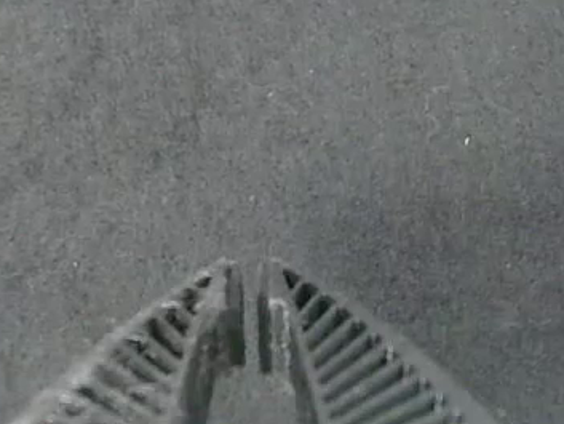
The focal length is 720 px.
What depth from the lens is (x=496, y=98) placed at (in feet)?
0.563

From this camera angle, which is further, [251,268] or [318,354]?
[251,268]

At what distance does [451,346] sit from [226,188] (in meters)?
0.063

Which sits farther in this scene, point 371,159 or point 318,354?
point 371,159

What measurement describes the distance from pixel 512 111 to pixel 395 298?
53 mm

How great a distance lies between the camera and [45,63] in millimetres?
171

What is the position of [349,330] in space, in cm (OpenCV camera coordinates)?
(1.0, 1.8, 11.1)

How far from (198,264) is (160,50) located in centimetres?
5.2

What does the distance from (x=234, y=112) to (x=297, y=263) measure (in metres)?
0.038

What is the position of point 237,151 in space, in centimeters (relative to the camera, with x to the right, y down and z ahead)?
(-1.0, -1.4, 16.9)

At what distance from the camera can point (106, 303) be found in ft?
0.538

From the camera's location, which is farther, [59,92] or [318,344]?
[59,92]

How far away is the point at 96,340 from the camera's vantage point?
0.163 meters

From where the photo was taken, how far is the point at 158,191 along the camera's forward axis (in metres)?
0.168

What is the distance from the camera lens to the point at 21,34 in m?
0.172

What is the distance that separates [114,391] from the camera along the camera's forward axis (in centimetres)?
10.0

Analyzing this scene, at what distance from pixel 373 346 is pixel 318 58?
0.281ft

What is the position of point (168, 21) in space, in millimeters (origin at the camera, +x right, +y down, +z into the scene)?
(-27, -46, 173)

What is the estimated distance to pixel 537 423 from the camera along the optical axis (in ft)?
0.531

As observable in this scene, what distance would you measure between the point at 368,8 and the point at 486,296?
0.074 metres

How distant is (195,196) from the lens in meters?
0.168
